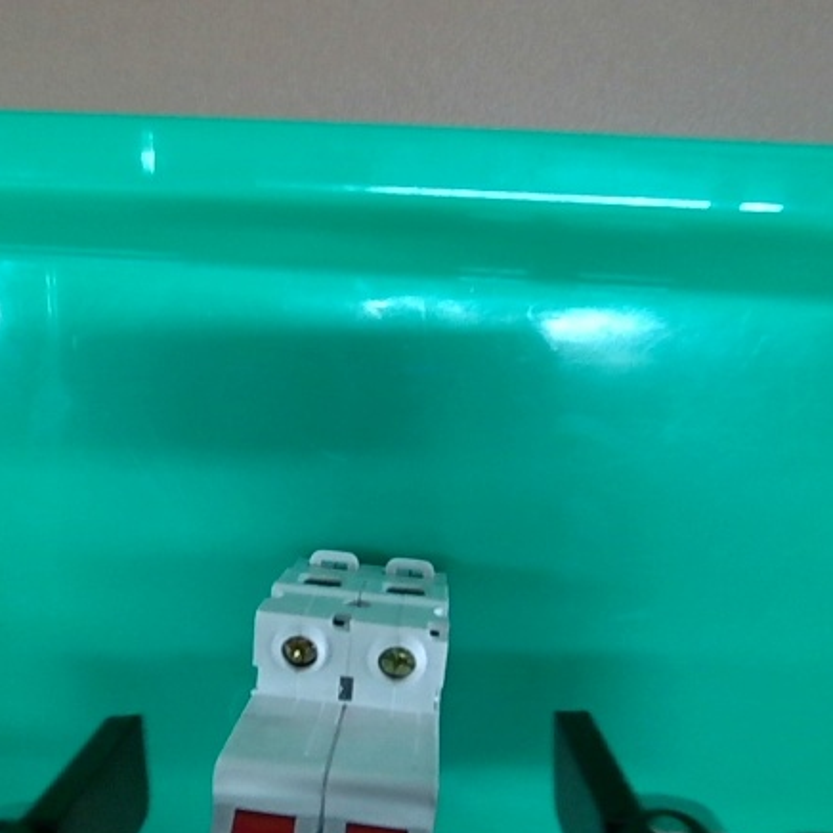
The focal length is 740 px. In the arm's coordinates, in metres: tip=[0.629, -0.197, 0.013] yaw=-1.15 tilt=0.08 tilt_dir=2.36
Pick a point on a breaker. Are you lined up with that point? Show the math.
Breaker: at (337, 765)
Spot straight below the gripper: (349, 730)
Offset right in the picture ≈ 0.004 m
Offset up in the picture ≈ 0.017 m (measured in the arm's xy plane; from this camera angle, the point appears below the landing spot)
Picture right, in the arm's axes = (cos(yaw), sin(yaw)) = (cos(-1.15), sin(-1.15)) = (0.408, -0.913)
Picture up, in the arm's axes = (-sin(yaw), cos(yaw)) = (0.913, 0.408)
Move = offset right × picture right + offset up × picture up = 0.004 × (0.408, -0.913) + 0.017 × (0.913, 0.408) = (0.017, 0.003) m
Target = tip + move = (0.629, -0.197) + (0.017, 0.003) = (0.646, -0.194) m
Distance to move = √(0.017² + 0.003²) = 0.017 m
Lined up (within 0.02 m)? 0.017 < 0.02, so yes
